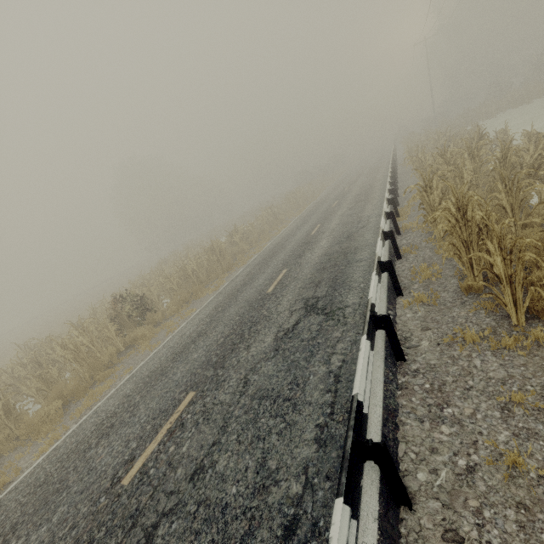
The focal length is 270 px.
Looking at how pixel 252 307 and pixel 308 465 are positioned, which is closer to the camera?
pixel 308 465

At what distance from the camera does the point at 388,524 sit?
2525 millimetres

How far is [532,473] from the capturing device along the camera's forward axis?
2492 millimetres

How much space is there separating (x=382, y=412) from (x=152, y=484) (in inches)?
134

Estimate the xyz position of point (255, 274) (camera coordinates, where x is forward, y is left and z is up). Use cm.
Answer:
(1181, 72, -9)

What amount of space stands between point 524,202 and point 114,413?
11.4 metres

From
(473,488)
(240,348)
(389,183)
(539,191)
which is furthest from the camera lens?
(389,183)

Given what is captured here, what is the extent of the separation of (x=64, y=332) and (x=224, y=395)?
65.6 ft

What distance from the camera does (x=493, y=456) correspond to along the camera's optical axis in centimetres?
274

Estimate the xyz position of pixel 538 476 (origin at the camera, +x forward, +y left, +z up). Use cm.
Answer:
(246, -241, -185)

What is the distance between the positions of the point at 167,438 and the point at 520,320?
5.85 m

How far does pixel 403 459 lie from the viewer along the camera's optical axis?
3.02 meters

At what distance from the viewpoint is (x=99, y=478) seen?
452cm

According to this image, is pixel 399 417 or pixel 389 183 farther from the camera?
pixel 389 183

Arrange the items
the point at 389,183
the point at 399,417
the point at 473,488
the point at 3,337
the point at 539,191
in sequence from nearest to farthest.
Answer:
the point at 473,488 < the point at 399,417 < the point at 539,191 < the point at 389,183 < the point at 3,337

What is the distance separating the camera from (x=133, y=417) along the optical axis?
5723 millimetres

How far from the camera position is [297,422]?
3.87 m

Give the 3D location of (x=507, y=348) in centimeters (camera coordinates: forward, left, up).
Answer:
(369, -320, -104)

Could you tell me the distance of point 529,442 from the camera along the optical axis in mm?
2707

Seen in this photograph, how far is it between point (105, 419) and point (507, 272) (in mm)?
8231

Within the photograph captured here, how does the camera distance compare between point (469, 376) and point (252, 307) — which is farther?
point (252, 307)
